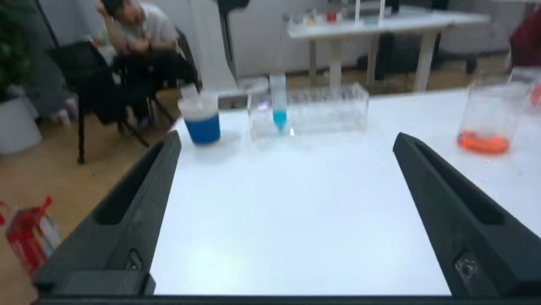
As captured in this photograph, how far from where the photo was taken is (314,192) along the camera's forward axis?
403mm

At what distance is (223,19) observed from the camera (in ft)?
6.37

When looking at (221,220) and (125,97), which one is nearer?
(221,220)

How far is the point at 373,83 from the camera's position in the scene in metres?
2.89

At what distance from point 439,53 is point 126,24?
326.3cm

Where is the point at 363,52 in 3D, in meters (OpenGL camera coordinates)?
(1.246, 1.266, -3.493)

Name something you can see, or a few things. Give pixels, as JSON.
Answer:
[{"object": "beaker", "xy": [489, 114]}]

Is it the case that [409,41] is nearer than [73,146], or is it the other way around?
[73,146]

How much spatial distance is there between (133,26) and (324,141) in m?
2.20

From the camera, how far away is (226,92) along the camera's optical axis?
220.1 centimetres

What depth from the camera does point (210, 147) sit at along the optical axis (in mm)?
550

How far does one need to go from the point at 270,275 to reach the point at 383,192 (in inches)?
8.01

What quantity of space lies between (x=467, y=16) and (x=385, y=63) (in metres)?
1.34

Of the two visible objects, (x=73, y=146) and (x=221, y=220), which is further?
(x=73, y=146)

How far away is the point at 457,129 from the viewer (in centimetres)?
52.5

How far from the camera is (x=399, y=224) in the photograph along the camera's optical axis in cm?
33.7

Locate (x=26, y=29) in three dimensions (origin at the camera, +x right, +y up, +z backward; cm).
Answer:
(-214.7, 109.7, -242.7)

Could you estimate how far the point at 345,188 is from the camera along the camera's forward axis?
40.7 centimetres
